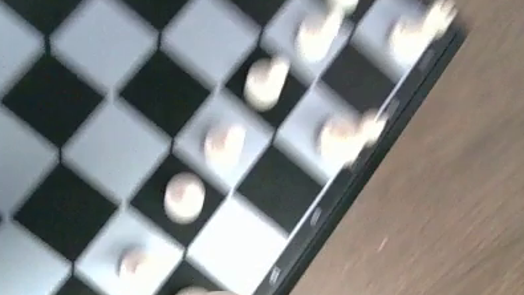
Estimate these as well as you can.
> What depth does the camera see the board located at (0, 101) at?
20.2 cm
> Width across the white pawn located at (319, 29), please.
1.6 cm
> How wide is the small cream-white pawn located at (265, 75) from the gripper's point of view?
1.6 cm
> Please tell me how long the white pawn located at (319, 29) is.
2.6 cm
